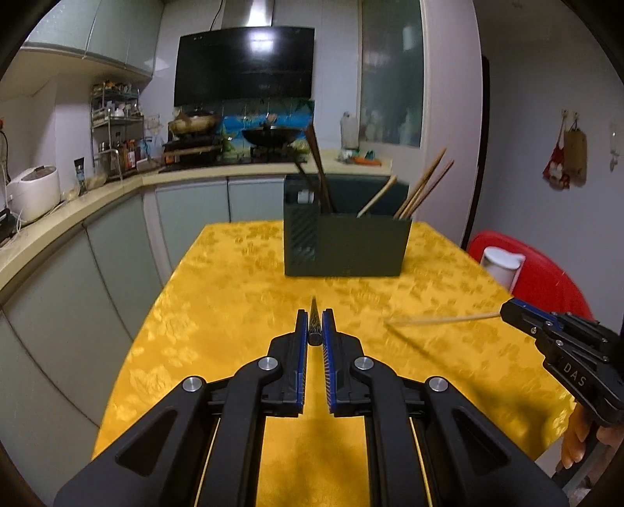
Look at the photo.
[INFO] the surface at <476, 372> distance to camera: 23 cm
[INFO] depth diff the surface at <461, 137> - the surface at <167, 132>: -46 cm
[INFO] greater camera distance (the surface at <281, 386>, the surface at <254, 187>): the surface at <254, 187>
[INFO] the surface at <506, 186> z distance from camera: 155 cm
